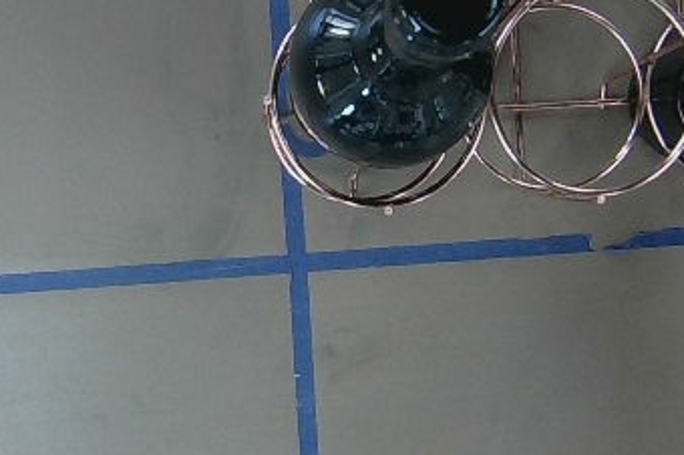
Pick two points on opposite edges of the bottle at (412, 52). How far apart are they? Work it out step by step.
Actual size ≈ 7.0 cm
Edges: (294, 29), (492, 68)
Size in pixels = sqrt((492 - 294)^2 + (68 - 29)^2) = 202 px
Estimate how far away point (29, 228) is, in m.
0.474
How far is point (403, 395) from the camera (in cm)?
48.4
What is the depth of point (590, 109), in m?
0.481
